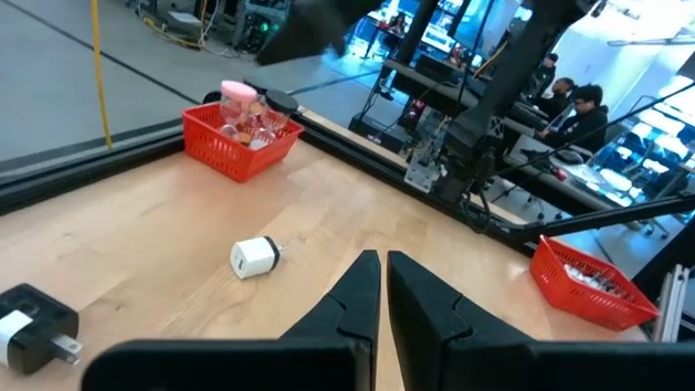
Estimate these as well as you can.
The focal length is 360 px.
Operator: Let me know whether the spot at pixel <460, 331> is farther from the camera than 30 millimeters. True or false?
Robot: true
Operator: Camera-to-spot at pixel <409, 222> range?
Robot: 549 millimeters
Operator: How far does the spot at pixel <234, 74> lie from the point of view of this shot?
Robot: 3515 millimeters
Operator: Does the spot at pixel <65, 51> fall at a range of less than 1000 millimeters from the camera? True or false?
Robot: false
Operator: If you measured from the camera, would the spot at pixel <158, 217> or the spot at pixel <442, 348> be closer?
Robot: the spot at pixel <442, 348>
